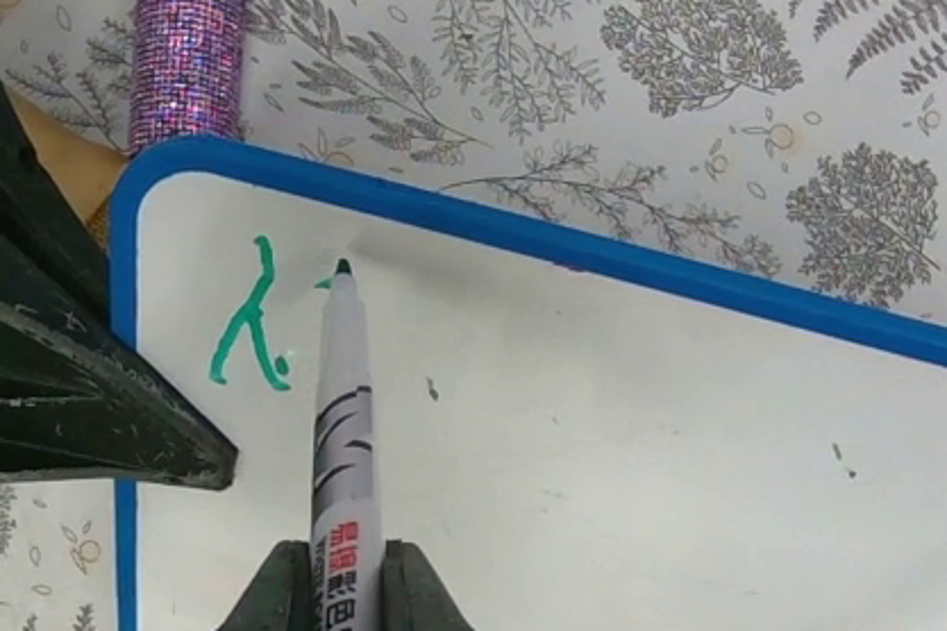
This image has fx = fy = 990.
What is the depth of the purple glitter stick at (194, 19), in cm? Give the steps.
Actual size ≈ 3.6 cm
Opposite edges: (134, 16), (243, 23)
Apparent size = √((243 − 134)² + (23 − 16)²) = 109 px
Distance from the camera = focal length × actual size / apparent size = 990 × 3.6 / 109 = 32.7 cm
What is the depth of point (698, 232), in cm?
35.7
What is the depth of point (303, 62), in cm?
35.8
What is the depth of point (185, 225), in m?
0.20
